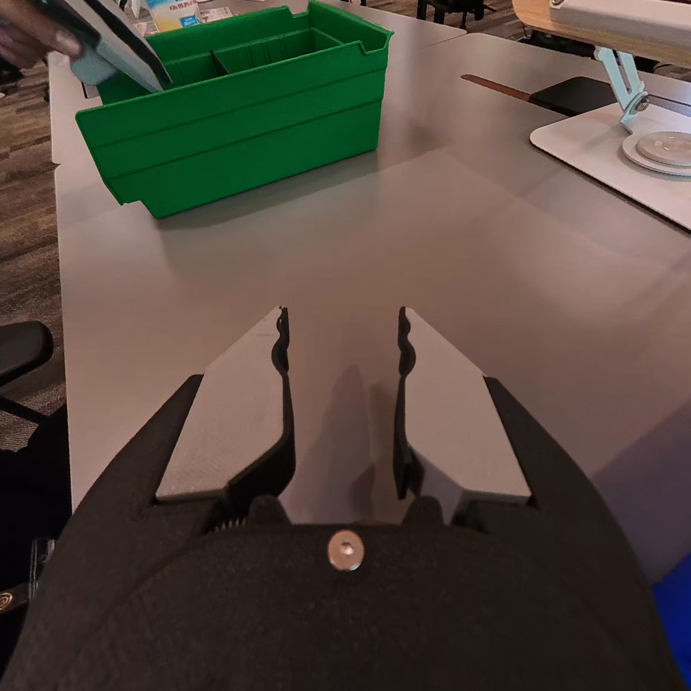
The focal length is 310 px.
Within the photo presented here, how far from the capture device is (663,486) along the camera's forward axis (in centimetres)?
15.7

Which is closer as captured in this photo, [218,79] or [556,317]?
[556,317]

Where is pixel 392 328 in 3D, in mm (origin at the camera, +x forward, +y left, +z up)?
(223, -34, 13)

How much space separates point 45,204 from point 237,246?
2442mm

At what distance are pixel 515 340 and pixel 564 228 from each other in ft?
0.44

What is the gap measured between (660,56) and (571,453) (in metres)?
0.27

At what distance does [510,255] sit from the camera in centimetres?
25.2

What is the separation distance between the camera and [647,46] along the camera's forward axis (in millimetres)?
206

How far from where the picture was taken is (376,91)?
308 millimetres

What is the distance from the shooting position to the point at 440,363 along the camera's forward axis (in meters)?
0.10

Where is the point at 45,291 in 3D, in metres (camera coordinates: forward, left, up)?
(1.417, 1.386, 0.251)

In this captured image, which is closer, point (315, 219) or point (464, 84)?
point (315, 219)

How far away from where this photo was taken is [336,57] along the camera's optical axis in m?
0.27

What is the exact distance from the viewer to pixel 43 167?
2.15m

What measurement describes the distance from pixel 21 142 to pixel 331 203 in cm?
367.1

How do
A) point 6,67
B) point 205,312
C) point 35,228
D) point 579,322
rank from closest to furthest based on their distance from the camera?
point 579,322 < point 205,312 < point 6,67 < point 35,228

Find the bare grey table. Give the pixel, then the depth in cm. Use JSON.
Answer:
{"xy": [375, 229], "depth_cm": 28.4}

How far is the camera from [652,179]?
11.16 inches
